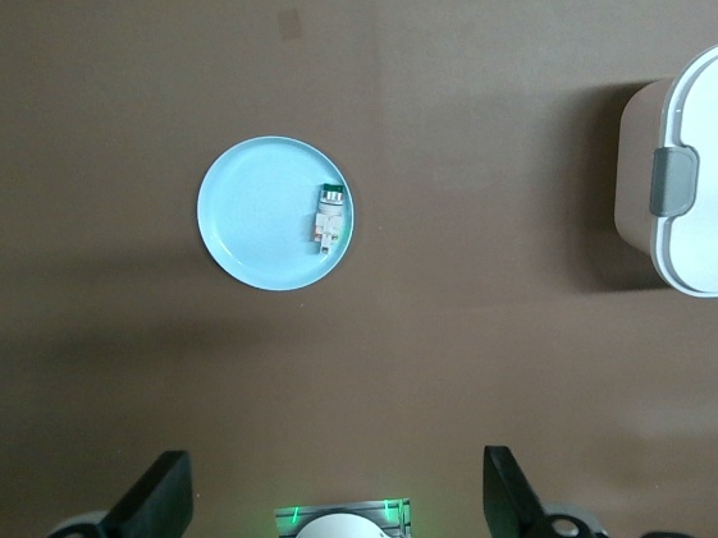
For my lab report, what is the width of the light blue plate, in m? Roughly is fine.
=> 0.19m
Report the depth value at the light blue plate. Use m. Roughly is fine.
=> 0.60m
